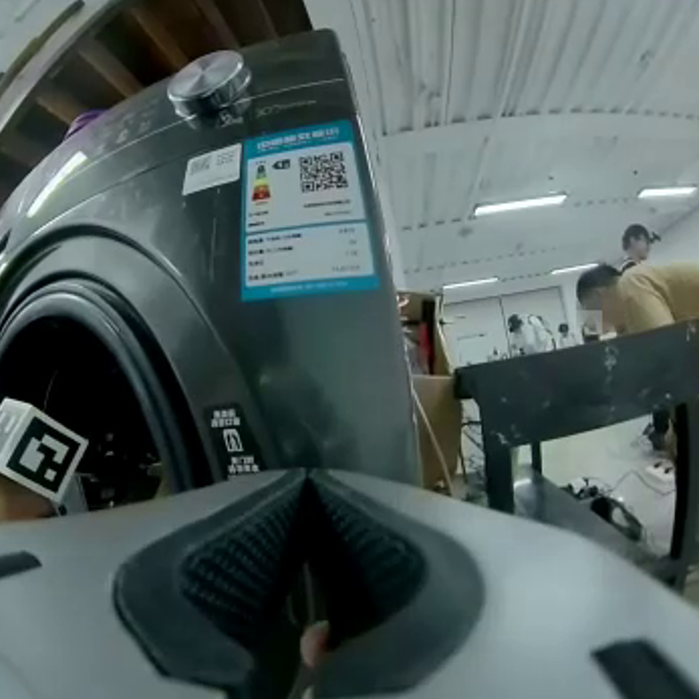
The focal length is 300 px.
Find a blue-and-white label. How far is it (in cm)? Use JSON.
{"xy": [307, 208], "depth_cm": 15.5}
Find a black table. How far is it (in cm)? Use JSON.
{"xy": [581, 387], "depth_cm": 41.0}
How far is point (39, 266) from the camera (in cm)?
23.8
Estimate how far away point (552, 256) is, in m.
4.528
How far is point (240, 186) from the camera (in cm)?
16.7
